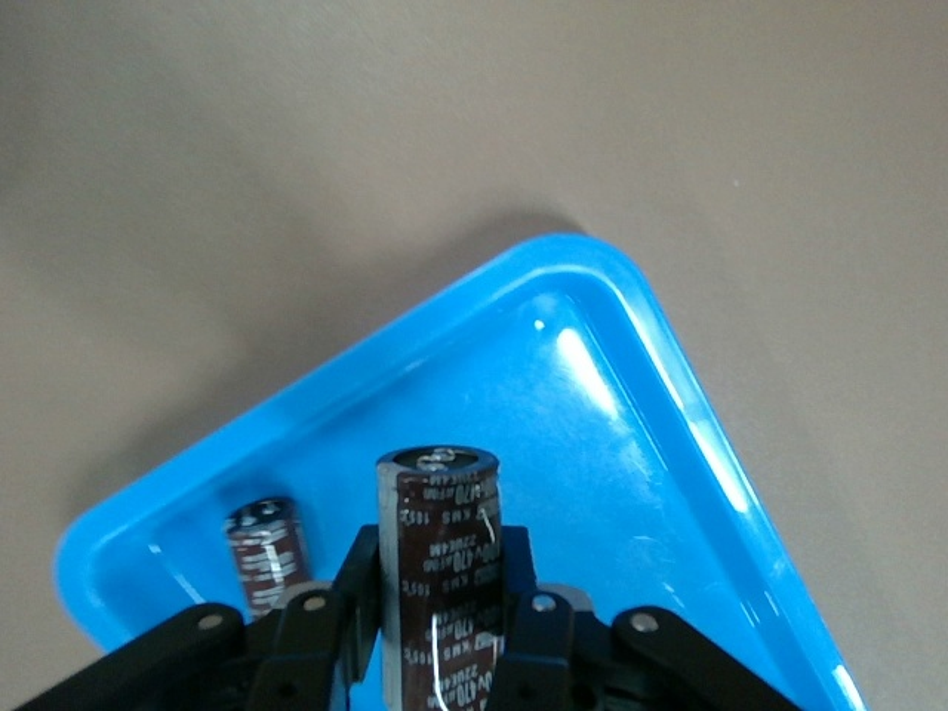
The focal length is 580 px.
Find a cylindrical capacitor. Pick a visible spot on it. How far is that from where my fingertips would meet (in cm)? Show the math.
Where the fingertips would meet: pixel (442, 578), depth ≈ 16.4 cm
Cylindrical capacitor: pixel (439, 502), depth ≈ 12.9 cm
Forward = object depth − fingertip depth = 12.9 − 16.4 = -3.5 cm
Right of the fingertips ≈ 0.1 cm
Down from the fingertips ≈ -3.1 cm
Total distance = √(forward² + right² + down²) = √((-3.5)² + 0.1² + (-3.1)²) = 4.7 cm
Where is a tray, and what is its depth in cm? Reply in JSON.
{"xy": [548, 363], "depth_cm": 24.2}
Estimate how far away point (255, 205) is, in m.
0.222
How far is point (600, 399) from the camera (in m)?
0.247
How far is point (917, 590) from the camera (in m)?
0.287
